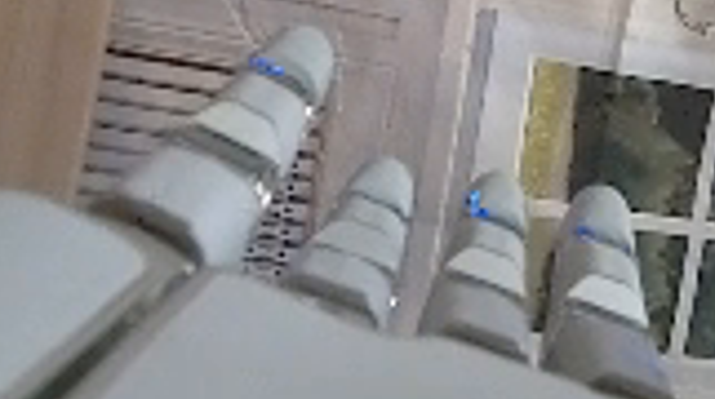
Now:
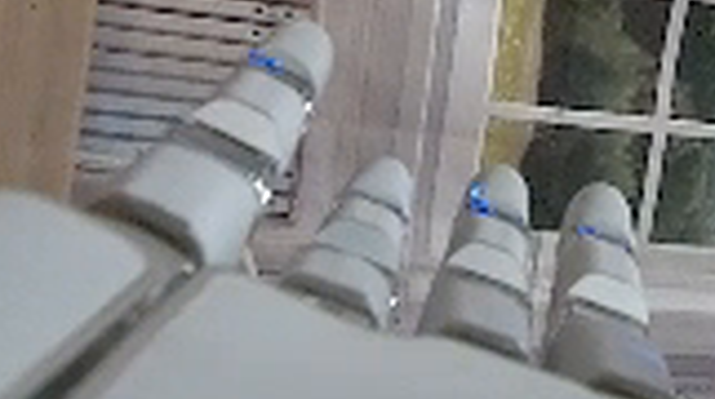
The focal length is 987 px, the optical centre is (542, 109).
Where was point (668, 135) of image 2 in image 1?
[706, 239]
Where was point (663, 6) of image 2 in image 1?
[704, 101]
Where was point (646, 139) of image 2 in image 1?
[681, 243]
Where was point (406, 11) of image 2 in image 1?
[428, 97]
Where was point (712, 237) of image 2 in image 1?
out of view
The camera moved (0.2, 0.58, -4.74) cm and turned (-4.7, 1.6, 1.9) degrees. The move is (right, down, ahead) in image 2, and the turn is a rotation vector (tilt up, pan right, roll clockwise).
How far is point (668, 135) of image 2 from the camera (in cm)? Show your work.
In image 1: (706, 239)
Lens distortion: small, but non-square pixels can throw off triangulation
Depth by eye ~ 70.5 cm
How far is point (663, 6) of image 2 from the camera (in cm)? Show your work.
In image 1: (704, 101)
Lens distortion: small, but non-square pixels can throw off triangulation
Depth by eye ~ 68.2 cm
